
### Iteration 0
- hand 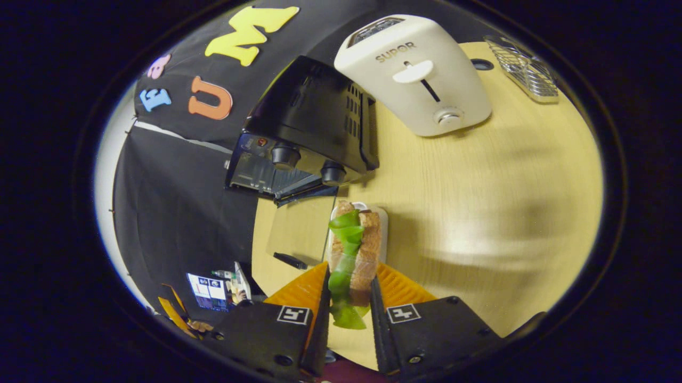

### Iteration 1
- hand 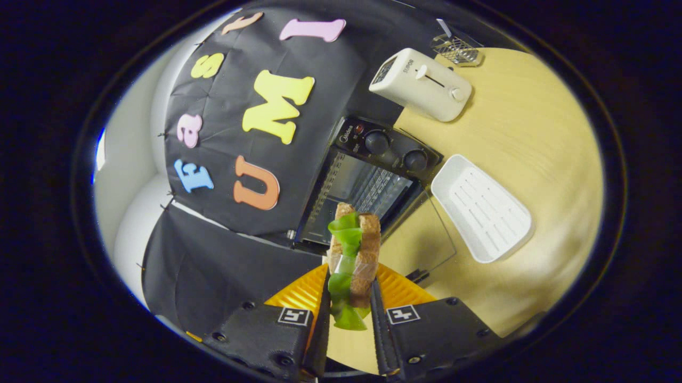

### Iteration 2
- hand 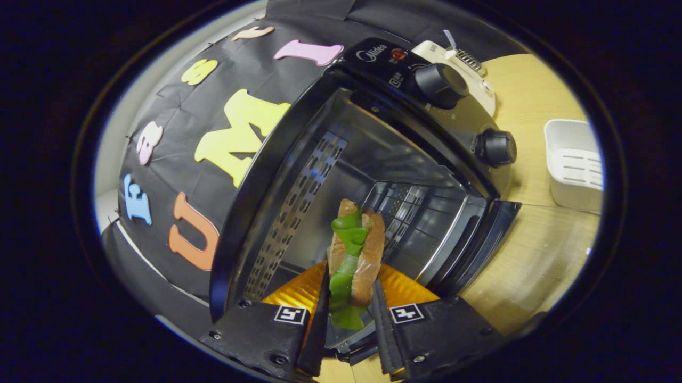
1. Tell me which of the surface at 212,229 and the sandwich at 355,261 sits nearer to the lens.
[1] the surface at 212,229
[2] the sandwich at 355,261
2
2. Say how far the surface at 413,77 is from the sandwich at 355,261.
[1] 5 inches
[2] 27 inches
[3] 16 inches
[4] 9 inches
1
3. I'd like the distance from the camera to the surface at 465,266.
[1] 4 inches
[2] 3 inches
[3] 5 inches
1
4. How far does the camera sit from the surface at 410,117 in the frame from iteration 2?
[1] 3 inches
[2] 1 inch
1
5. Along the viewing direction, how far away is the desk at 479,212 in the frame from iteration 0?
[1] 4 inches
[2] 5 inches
2
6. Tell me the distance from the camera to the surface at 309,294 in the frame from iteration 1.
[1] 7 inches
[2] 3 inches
2
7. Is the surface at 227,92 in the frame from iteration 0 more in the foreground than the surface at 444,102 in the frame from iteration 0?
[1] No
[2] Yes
1
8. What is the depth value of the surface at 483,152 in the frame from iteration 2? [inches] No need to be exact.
3 inches
